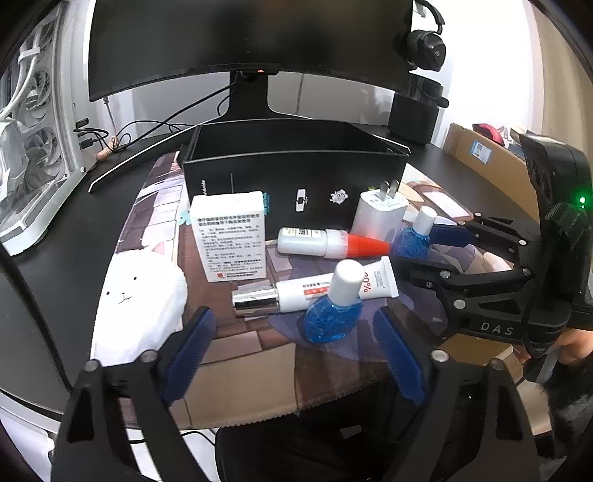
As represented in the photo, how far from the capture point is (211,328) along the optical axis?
4.04 inches

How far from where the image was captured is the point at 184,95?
0.429m

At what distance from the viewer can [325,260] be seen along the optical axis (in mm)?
170

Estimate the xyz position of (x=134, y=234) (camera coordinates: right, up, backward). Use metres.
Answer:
(-0.151, 0.011, -0.176)

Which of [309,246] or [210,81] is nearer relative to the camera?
[309,246]

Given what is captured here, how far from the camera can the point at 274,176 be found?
0.146 meters

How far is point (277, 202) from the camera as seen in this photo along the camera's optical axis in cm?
16.1

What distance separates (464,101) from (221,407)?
900mm

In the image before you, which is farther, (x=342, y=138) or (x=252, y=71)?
(x=252, y=71)

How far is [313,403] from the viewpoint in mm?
95

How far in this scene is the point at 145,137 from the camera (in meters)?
0.436

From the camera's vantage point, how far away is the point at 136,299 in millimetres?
128

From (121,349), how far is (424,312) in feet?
0.672

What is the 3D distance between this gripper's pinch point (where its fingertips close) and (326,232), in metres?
0.061

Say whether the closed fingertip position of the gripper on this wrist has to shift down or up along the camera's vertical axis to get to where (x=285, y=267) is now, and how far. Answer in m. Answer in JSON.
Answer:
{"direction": "up", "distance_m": 0.020}

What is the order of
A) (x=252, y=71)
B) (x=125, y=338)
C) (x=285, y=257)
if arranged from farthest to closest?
1. (x=252, y=71)
2. (x=285, y=257)
3. (x=125, y=338)

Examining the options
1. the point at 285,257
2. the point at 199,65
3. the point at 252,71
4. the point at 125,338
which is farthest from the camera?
the point at 252,71

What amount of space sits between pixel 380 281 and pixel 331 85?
0.617 m

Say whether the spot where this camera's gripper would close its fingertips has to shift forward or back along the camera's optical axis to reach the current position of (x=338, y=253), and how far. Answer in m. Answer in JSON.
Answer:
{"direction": "forward", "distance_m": 0.031}

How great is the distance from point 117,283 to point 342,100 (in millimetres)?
696

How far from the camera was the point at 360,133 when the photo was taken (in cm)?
22.1

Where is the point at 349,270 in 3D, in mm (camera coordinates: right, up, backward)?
(22, -10, -89)

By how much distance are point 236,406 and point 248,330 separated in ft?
0.151

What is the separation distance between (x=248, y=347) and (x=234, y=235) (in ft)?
0.207

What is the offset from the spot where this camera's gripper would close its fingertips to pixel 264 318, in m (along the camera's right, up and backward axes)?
(-0.018, -0.009, 0.000)

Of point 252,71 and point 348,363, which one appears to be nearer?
point 348,363

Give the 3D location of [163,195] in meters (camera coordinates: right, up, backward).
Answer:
(-0.153, 0.060, -0.229)
